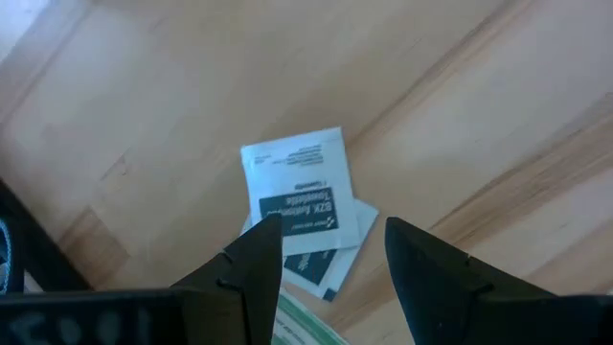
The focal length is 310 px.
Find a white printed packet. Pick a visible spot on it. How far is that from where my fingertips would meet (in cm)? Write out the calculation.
Where the fingertips would meet: pixel (338, 229), depth ≈ 11.0 cm
White printed packet: pixel (294, 166), depth ≈ 15.2 cm
Ahead = object depth − fingertip depth = 15.2 − 11.0 = 4.2 cm
Right of the fingertips ≈ -1.7 cm
Down from the fingertips ≈ -2.3 cm
Total distance = √(ahead² + right² + down²) = √(4.2² + (-1.7)² + (-2.3)²) = 5.1 cm
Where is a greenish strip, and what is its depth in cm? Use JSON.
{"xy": [307, 320], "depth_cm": 16.0}
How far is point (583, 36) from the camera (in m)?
0.126
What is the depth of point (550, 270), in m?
0.138
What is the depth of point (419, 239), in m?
0.086
